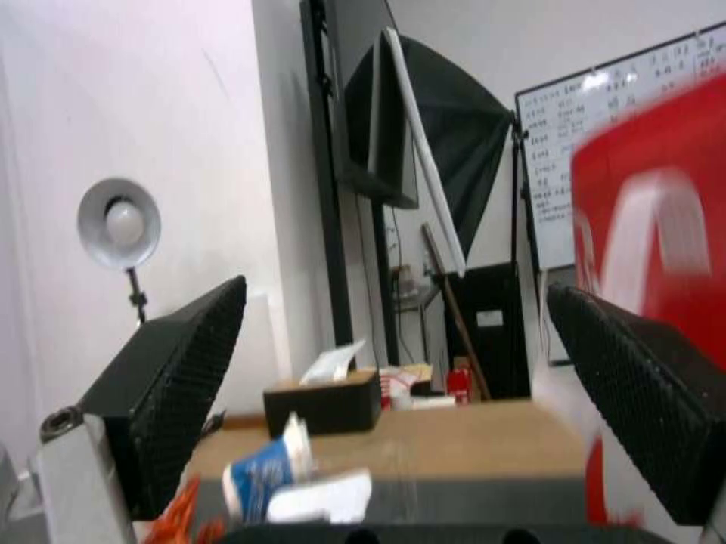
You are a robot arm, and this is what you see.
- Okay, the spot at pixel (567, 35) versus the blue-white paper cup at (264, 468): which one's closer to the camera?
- the blue-white paper cup at (264, 468)
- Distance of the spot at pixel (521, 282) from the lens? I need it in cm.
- 252.5 cm
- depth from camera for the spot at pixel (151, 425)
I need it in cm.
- 7.2 cm
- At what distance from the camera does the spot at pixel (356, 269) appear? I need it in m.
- 1.195 m
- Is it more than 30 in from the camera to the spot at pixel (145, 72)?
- yes
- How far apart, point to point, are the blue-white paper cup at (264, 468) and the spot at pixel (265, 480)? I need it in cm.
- 1.3 cm
